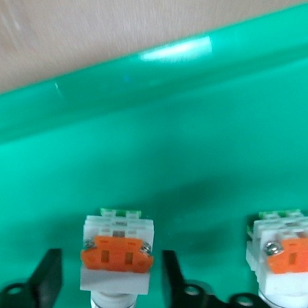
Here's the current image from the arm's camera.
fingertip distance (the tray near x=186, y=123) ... 0.090 meters.
